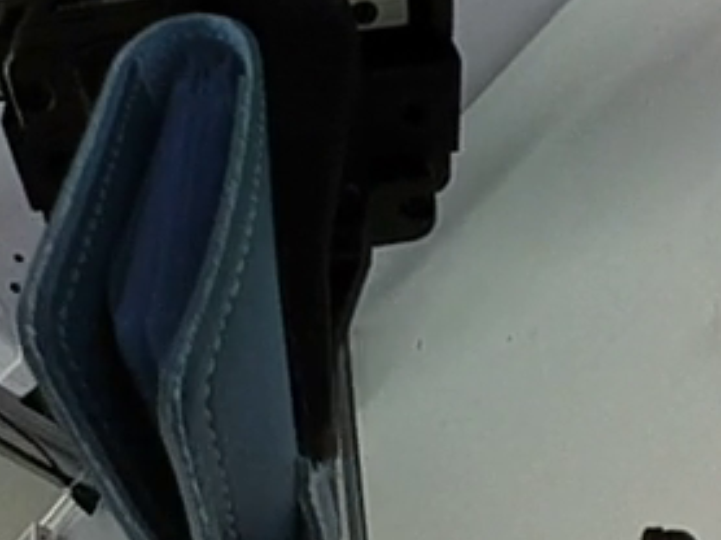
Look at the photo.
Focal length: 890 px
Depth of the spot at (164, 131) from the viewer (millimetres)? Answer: 110 millimetres
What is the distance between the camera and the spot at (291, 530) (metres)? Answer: 0.110 metres
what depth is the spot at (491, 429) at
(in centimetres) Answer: 40.2 centimetres
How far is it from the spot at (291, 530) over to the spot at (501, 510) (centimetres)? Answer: 27.4 centimetres
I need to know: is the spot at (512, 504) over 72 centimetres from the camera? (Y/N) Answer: N
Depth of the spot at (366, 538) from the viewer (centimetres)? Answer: 43.5 centimetres
